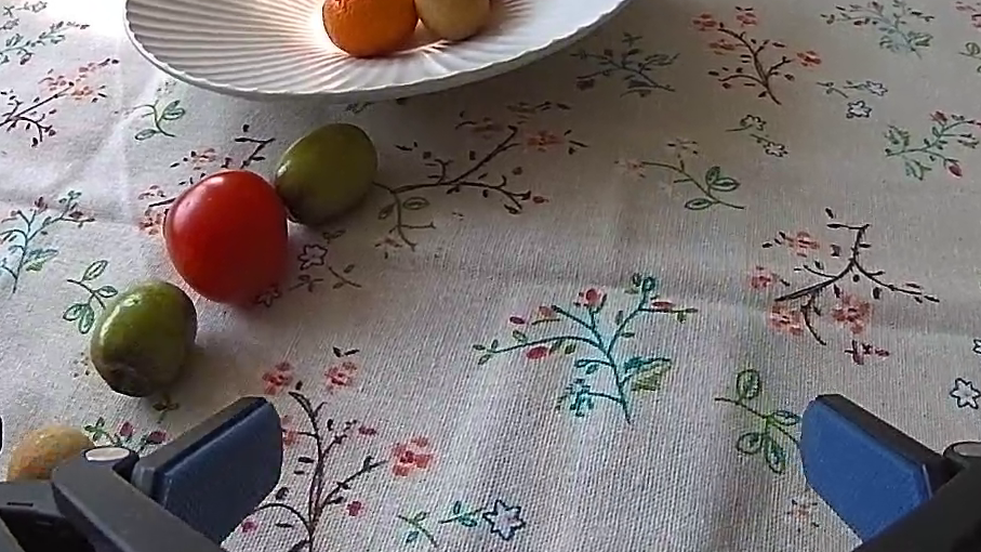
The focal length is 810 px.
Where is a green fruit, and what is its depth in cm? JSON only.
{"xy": [327, 173], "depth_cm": 23.2}
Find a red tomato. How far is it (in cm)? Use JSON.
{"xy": [226, 235], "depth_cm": 21.0}
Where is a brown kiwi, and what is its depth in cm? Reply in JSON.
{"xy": [453, 2], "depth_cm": 27.8}
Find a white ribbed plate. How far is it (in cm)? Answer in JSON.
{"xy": [202, 0], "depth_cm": 29.6}
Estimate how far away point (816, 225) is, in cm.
23.7
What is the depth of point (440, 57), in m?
0.269
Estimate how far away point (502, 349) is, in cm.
20.8
